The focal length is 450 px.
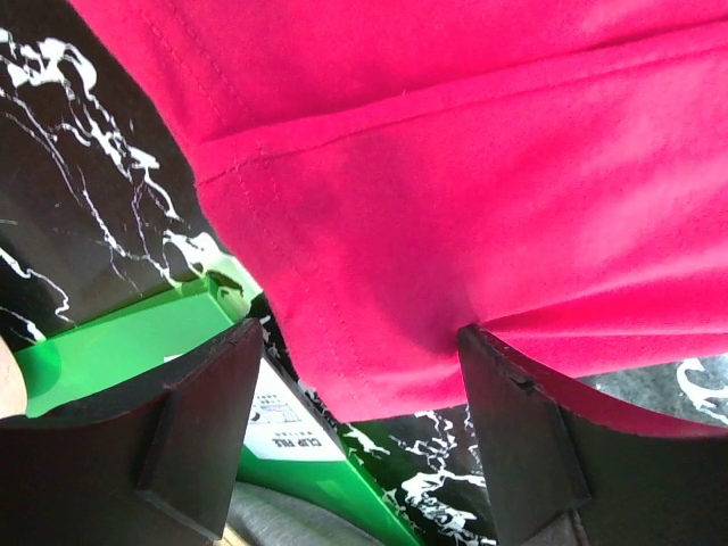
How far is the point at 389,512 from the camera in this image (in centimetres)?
20.5

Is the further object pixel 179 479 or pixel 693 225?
pixel 693 225

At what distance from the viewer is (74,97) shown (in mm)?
134

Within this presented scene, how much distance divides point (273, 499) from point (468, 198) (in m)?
0.18

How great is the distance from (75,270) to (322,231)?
115mm

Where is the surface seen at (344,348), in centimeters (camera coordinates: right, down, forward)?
(-0.8, 2.5, 15.8)

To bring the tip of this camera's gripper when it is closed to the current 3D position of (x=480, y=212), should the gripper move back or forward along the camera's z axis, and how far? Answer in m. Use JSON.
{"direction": "back", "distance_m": 0.024}

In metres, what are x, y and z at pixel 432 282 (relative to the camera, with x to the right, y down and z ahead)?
(0.021, 0.002, 0.140)

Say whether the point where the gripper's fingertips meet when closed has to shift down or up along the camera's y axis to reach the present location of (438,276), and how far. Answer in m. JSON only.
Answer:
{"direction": "up", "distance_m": 0.019}

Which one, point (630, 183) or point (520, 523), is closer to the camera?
point (520, 523)

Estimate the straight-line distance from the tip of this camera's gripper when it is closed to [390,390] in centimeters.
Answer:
3.2

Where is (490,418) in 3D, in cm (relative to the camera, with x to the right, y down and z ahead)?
(3.2, 3.6, 11.4)

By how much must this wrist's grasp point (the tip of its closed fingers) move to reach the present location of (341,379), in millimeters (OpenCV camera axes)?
(-7, 19, 17)

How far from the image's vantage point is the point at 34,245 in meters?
0.18

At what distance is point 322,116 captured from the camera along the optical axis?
4.62 inches

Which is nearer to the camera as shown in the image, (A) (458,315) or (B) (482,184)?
(B) (482,184)

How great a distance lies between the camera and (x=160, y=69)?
0.380 feet

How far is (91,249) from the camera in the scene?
171mm

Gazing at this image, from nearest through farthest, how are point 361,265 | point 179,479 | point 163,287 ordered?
point 179,479 → point 361,265 → point 163,287

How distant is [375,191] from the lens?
12.6cm

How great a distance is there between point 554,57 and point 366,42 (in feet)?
0.14

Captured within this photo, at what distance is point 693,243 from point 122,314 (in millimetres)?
197

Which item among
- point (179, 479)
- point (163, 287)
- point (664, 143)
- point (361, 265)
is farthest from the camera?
point (163, 287)

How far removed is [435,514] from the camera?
22.7 centimetres

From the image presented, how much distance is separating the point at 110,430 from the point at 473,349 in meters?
0.10

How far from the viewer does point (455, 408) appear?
0.18 metres

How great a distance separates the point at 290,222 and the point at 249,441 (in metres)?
0.12
